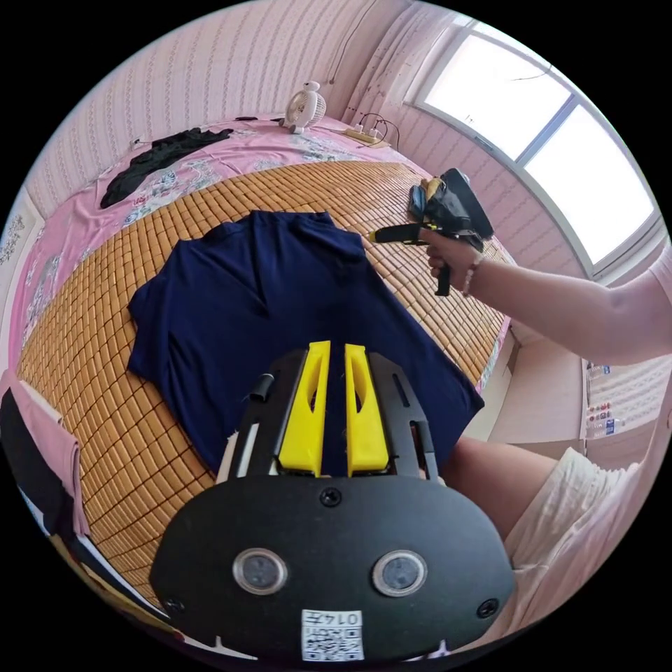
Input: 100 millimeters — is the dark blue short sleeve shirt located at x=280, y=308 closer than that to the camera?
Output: No
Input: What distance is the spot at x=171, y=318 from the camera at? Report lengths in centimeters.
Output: Approximately 26 centimeters
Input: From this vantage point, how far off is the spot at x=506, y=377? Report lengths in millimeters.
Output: Approximately 1274 millimeters
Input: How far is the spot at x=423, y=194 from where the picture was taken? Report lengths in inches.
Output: Approximately 22 inches
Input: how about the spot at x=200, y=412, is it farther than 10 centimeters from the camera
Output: Yes
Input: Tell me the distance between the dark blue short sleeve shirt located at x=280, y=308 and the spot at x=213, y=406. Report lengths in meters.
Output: Approximately 0.19 meters
